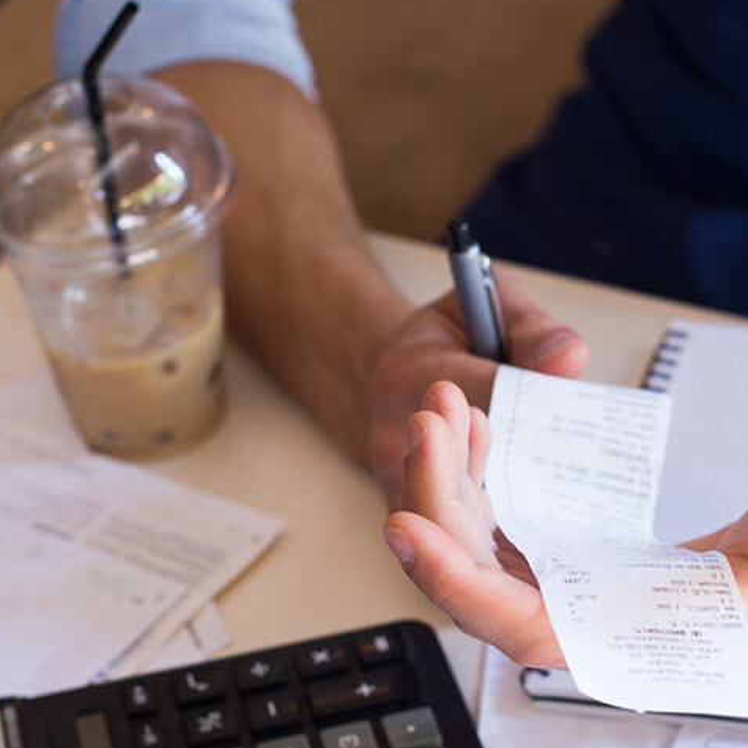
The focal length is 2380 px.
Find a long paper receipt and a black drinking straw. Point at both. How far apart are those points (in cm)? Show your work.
Long paper receipt: at (616, 551), depth ≈ 71.2 cm
Black drinking straw: at (103, 126), depth ≈ 85.8 cm
Difference in the image plane ≈ 23.4 cm
Depth difference = 85.8 - 71.2 = 14.6 cm
Total distance = √(difference in the image plane² + depth difference²) = √(23.4² + 14.6²) = 27.6 cm
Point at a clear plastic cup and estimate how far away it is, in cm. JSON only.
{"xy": [104, 277], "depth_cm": 87.0}
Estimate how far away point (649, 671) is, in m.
0.675
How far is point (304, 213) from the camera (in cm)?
94.2
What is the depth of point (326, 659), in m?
0.784
